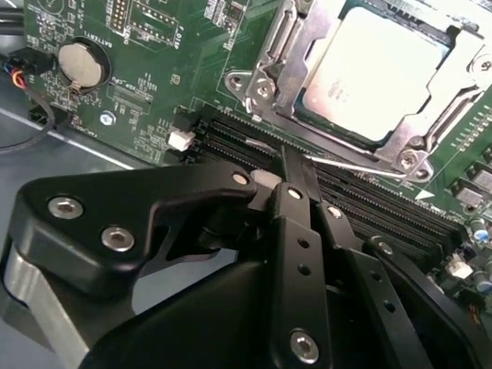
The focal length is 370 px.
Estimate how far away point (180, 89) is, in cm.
16.6
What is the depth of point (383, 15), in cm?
13.0
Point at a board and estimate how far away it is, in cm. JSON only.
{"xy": [172, 28], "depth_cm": 15.1}
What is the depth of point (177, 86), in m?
0.166
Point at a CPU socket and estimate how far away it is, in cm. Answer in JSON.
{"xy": [376, 58], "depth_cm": 13.6}
